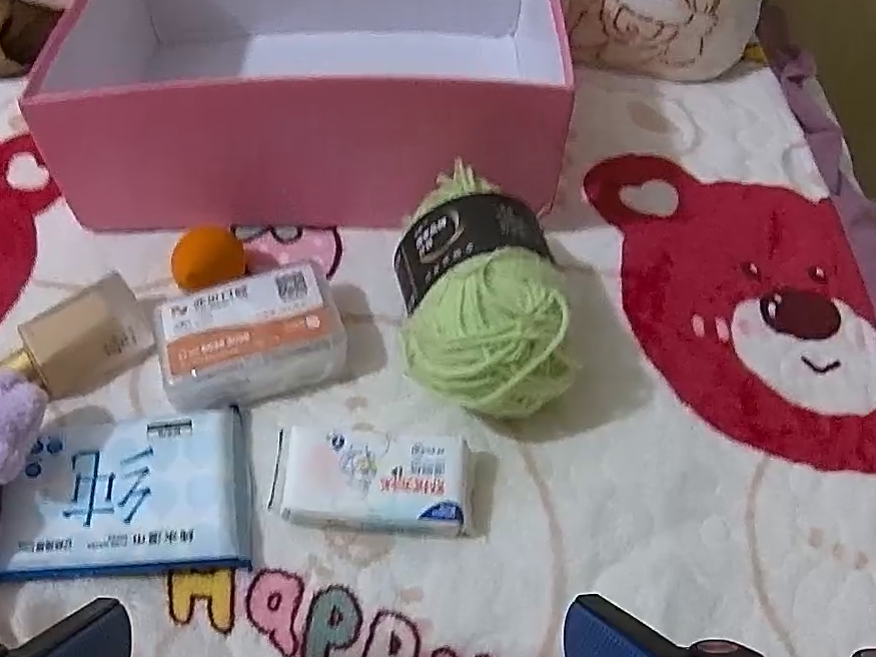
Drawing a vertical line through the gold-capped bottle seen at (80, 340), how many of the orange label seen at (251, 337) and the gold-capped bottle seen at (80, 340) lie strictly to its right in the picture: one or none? One.
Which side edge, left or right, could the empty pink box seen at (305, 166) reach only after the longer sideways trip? Right.
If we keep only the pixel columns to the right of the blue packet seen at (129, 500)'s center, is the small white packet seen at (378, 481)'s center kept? Yes.
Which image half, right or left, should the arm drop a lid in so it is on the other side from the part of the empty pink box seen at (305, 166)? Right.
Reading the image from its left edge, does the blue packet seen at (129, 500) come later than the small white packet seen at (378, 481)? No.
